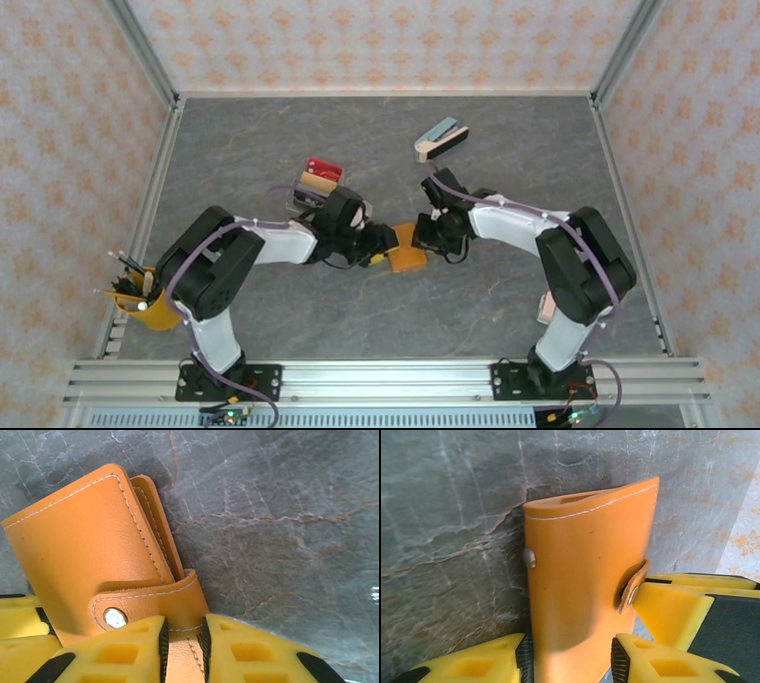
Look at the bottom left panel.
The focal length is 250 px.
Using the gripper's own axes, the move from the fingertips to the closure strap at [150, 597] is 0.5 inches left, 0.5 inches up and 0.0 inches back.
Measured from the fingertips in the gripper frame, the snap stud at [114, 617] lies 1.1 inches left, 0.1 inches up and 0.0 inches forward.
